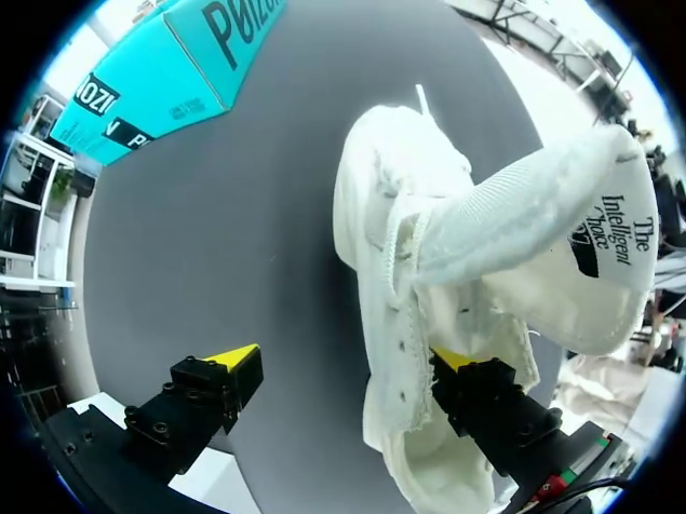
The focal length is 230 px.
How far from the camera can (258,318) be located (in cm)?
17.2

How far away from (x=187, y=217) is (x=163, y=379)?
0.591 feet

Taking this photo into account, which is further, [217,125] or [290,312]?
[217,125]

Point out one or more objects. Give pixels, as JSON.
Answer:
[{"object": "tongue", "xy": [538, 215]}, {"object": "sneaker", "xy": [430, 292]}]

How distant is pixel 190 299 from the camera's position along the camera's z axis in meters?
0.175

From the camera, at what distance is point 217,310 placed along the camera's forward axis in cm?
17.3

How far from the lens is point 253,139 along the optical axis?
0.191 metres

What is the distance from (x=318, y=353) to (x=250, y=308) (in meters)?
0.066

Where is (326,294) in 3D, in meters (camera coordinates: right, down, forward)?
(-0.012, 0.029, 0.173)

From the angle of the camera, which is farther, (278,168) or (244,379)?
(278,168)

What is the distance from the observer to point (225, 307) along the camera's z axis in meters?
0.173

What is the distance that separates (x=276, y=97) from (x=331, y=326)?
23.9cm

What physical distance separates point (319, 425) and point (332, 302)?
11.5 cm

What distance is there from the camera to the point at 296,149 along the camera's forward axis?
0.188 metres

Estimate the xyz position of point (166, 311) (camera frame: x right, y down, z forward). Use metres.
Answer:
(-0.177, 0.053, 0.174)

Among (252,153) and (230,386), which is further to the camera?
(252,153)

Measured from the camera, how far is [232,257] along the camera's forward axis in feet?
0.584

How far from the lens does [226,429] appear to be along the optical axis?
0.192ft
